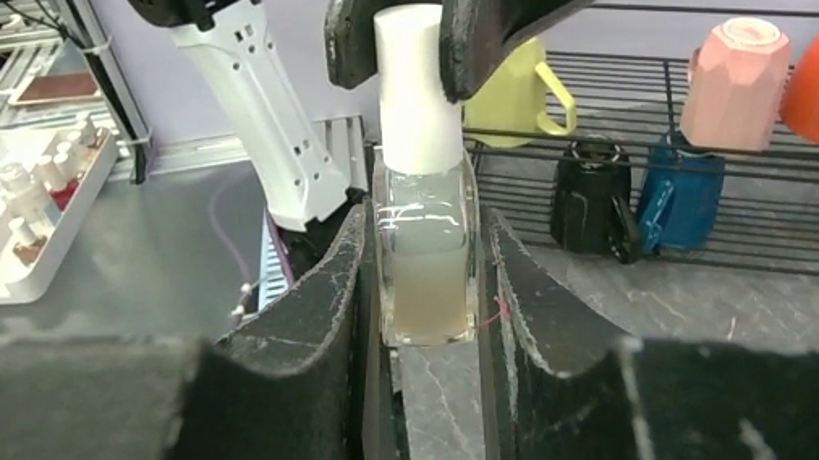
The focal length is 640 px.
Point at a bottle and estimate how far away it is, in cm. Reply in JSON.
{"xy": [423, 187], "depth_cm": 12.3}
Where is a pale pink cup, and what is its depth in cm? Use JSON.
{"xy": [740, 68], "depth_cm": 54.0}
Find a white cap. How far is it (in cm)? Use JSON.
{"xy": [423, 143], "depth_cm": 12.1}
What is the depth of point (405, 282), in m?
0.12
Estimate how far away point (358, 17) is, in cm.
11.6
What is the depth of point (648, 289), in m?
0.65
